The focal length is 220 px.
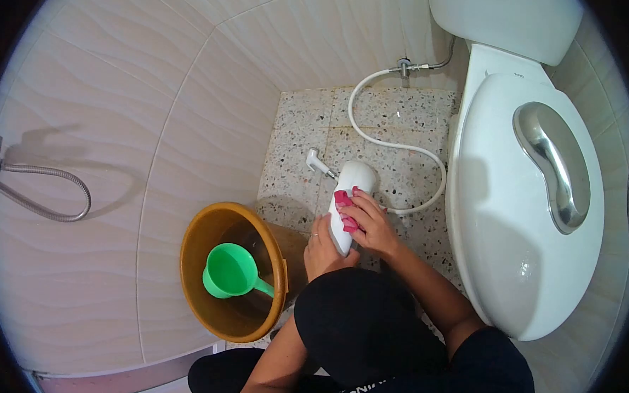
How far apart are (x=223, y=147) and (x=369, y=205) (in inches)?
20.13

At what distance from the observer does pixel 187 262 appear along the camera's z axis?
1.718 ft

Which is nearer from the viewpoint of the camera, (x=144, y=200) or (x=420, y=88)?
(x=144, y=200)

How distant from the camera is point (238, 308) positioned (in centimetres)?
52.9

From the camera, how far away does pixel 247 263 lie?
0.537m

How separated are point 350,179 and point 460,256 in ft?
0.977

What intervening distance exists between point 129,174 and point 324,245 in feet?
1.599

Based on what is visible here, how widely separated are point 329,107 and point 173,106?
0.570 m

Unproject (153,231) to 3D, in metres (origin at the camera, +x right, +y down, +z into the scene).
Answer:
(-0.414, 0.088, 0.442)

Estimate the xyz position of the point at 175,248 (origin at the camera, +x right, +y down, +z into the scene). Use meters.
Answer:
(-0.385, 0.141, 0.502)

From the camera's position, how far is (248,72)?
2.301ft

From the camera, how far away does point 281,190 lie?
0.820 metres

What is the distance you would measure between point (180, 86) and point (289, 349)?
2.202ft

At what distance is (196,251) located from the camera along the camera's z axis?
53.5 cm

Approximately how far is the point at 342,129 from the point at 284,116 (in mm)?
267

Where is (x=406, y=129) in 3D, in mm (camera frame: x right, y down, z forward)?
(318, -235, 683)

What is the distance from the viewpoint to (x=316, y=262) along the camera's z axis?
39.1cm

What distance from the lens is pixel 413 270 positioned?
372 millimetres

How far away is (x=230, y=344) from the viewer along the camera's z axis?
2.568 feet
